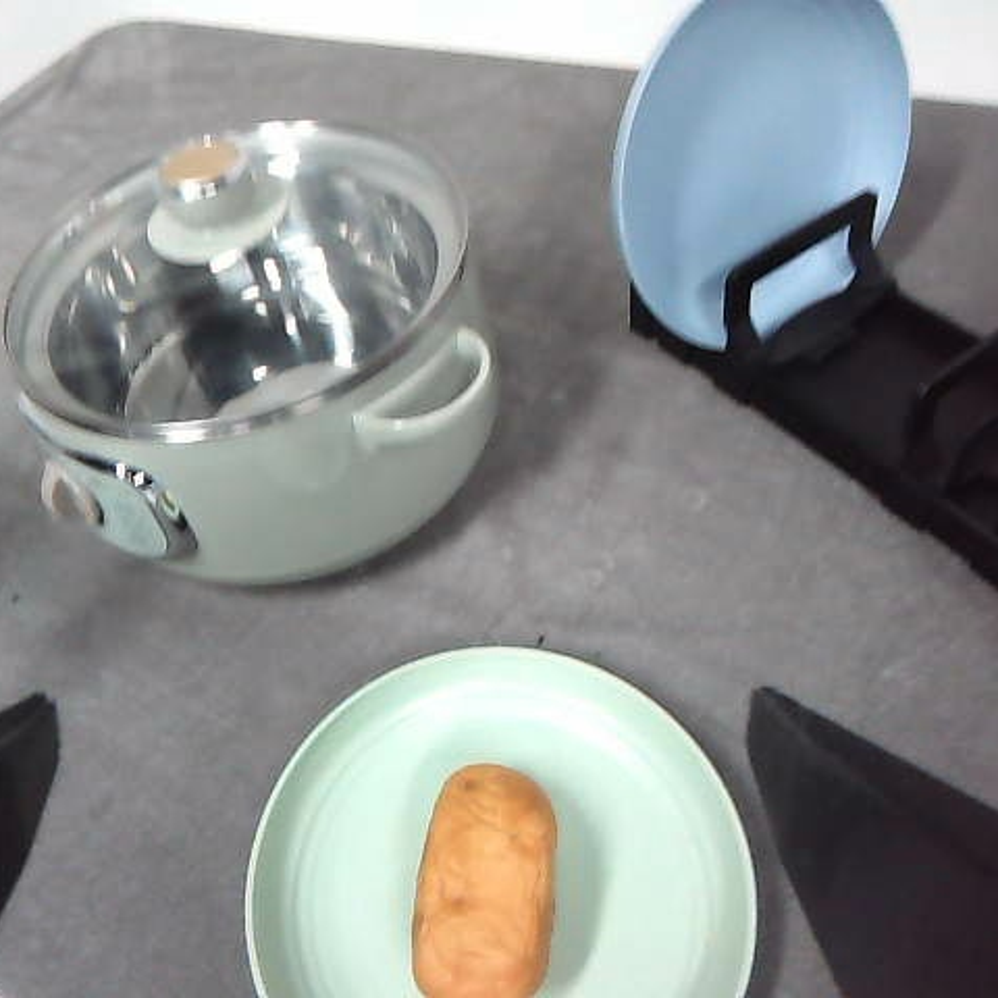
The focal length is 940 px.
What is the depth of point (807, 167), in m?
0.529
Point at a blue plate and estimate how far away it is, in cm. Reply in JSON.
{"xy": [770, 109], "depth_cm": 51.0}
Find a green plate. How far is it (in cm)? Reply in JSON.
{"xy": [655, 872], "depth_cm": 38.0}
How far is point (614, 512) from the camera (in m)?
0.503
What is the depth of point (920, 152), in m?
0.645
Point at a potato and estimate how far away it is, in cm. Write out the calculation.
Position in the image: (483, 913)
Edges: (419, 878), (552, 885)
Size in pixels = √((552 - 419)² + (885 - 878)²) = 133 px
Physical size ≈ 4.9 cm
Depth = focal length × physical size / size in pixels = 940 × 4.9 / 133 = 34.6 cm
